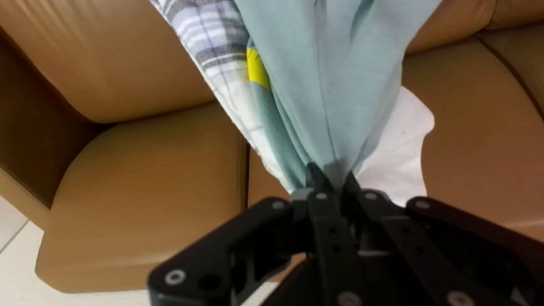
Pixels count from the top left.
Question: Distance of the point at x=42, y=47 from the lens? (Unit: centimeters)
Answer: 78.7 centimeters

Question: quick check: the bunched teal garment at pixel x=336, y=77 or the point at x=22, y=188 closer to cam?
Answer: the bunched teal garment at pixel x=336, y=77

Question: The point at x=304, y=206 nearer to the lens than the point at x=277, y=294? (Y/N)
Answer: N

